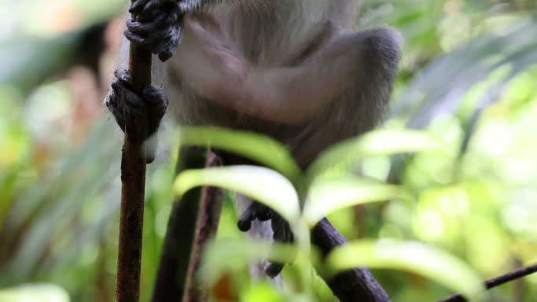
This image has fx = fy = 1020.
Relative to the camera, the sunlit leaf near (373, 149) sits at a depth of 25.4 inches.
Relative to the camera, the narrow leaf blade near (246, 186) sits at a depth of 23.9 inches.
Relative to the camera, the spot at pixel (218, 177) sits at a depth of 24.5 inches.
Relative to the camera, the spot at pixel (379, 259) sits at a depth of 24.0 inches.
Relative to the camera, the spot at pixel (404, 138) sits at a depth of 25.3 inches.
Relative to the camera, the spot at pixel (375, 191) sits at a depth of 24.4 inches.
